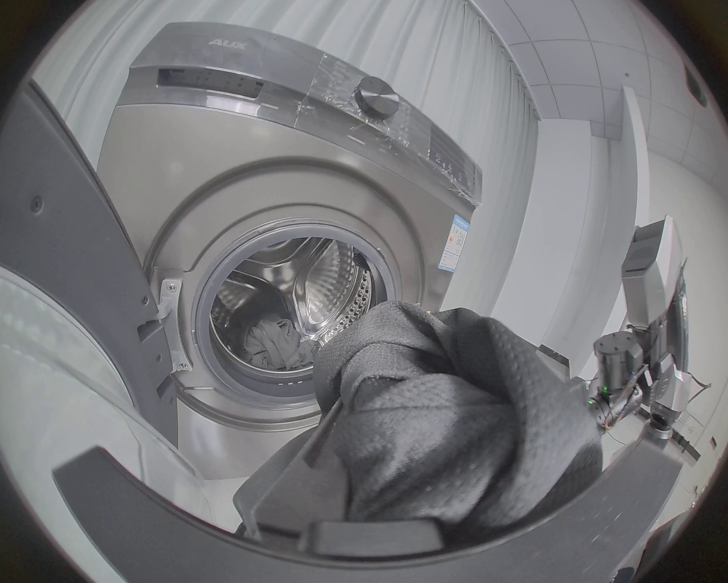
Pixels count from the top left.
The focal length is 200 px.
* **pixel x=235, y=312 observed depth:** 48.6 cm
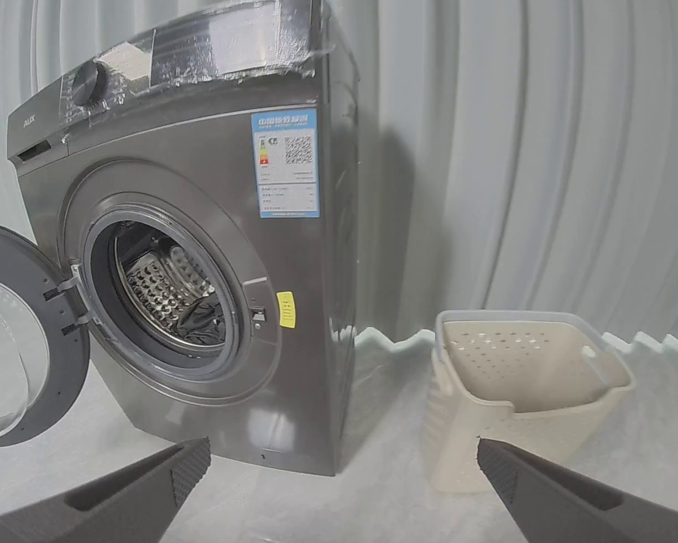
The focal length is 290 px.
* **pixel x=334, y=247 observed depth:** 34.1 cm
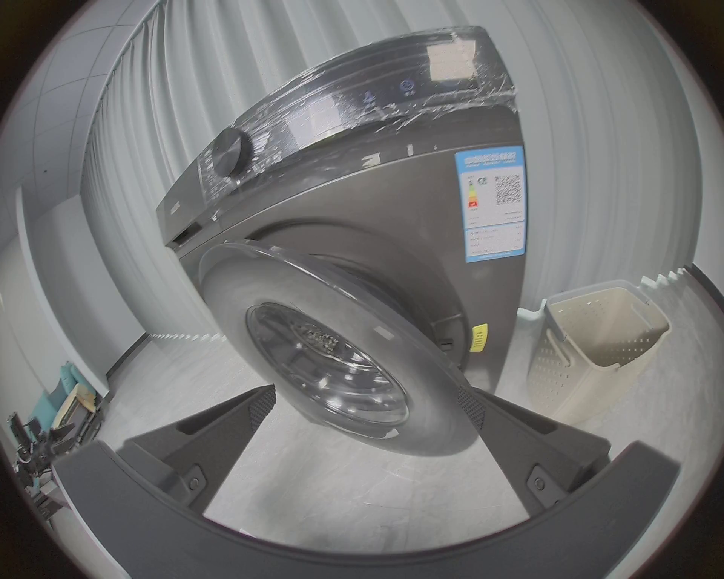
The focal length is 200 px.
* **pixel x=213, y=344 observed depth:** 141.8 cm
